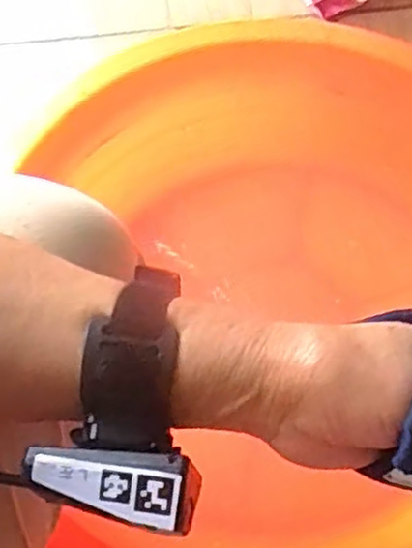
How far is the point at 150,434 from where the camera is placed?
0.928ft

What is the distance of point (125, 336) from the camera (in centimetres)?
27.8

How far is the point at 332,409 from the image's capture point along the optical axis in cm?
25.8

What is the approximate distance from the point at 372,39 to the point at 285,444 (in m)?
0.519

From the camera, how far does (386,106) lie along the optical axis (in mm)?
713

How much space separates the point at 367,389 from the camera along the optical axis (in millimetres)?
250

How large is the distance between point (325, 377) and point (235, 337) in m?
0.042

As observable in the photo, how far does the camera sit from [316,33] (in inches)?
26.86

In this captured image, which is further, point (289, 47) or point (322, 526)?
point (289, 47)

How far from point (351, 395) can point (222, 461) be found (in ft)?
1.171

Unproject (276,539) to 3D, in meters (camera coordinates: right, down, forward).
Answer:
(0.061, 0.232, 0.583)

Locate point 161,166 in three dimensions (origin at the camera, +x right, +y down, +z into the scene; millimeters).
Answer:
(-44, -109, 738)

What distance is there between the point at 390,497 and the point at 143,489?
37.1 cm

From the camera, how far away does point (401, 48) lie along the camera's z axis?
2.250ft

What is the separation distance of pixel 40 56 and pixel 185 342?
719 millimetres

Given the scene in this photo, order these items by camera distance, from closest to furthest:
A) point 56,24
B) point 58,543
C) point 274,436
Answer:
point 274,436 < point 58,543 < point 56,24

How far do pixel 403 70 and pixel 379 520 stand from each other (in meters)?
0.436

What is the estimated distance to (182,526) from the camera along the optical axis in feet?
0.897

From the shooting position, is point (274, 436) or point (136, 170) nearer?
point (274, 436)

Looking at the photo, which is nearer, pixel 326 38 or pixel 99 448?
pixel 99 448

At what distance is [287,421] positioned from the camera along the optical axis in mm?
272

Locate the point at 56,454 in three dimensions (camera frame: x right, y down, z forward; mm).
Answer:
(-61, 75, 288)

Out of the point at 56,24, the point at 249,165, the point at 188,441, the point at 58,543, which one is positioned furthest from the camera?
the point at 56,24
